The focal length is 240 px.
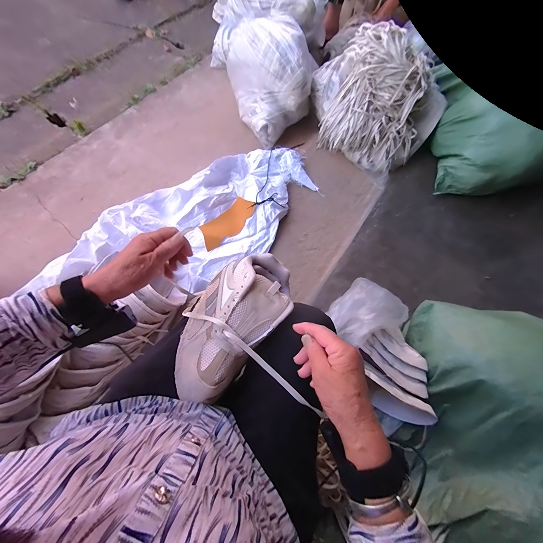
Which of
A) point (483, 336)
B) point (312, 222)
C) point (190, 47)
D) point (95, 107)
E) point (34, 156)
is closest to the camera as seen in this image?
point (483, 336)

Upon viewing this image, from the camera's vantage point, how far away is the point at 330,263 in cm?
89.7

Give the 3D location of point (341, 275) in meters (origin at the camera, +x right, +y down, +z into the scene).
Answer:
(0.252, 0.016, 0.876)

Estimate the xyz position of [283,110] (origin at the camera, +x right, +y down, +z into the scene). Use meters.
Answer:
(0.049, -0.670, 1.002)

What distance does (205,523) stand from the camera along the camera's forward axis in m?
0.195

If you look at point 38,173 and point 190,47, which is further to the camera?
point 190,47

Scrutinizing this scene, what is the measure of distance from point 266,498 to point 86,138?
144.0 centimetres

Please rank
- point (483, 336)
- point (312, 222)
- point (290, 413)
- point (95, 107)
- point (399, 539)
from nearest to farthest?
1. point (399, 539)
2. point (290, 413)
3. point (483, 336)
4. point (312, 222)
5. point (95, 107)

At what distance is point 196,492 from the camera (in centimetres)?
21.2

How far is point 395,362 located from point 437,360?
0.102m

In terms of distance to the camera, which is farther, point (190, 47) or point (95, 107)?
point (190, 47)

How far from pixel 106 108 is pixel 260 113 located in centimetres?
85.4

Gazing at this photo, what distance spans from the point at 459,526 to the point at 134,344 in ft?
2.830

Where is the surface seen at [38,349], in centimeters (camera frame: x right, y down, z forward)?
(-26.5, 9.0, 27.2)

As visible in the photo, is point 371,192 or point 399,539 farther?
point 371,192

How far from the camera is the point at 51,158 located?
39.84 inches

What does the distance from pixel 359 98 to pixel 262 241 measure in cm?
68.1

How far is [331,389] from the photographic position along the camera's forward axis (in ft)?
0.860

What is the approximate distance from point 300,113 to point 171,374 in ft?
3.928

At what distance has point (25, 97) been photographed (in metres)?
1.215

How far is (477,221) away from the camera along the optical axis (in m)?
1.017

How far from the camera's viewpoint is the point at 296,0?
1.042 m

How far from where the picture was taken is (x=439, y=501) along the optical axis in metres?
0.585
